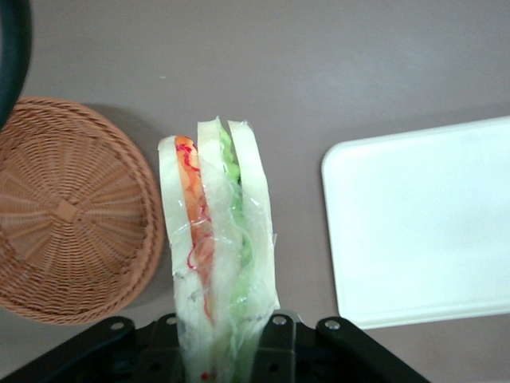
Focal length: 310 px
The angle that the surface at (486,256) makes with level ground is 1°.
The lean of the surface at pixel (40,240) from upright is 86°.
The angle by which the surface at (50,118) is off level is 61°.
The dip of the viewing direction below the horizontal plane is 80°.
